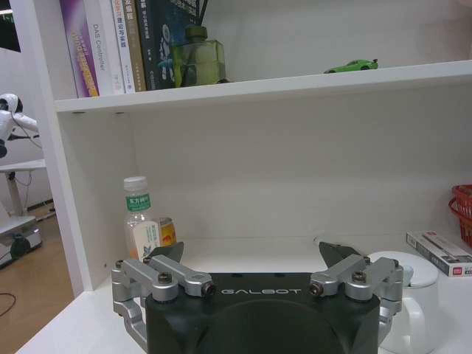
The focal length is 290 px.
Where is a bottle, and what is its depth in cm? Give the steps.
Pixel: (199, 59)
Edges: (172, 57), (223, 52)
Span in the image = sqrt((223 - 172)^2 + (57 - 52)^2) = 51 px
Physical span ≈ 9.5 cm
Depth = focal length * physical span / span in the image = 290 * 9.5 / 51 = 54.0 cm
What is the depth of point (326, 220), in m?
0.69
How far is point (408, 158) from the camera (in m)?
0.63
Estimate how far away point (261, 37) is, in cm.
62.1
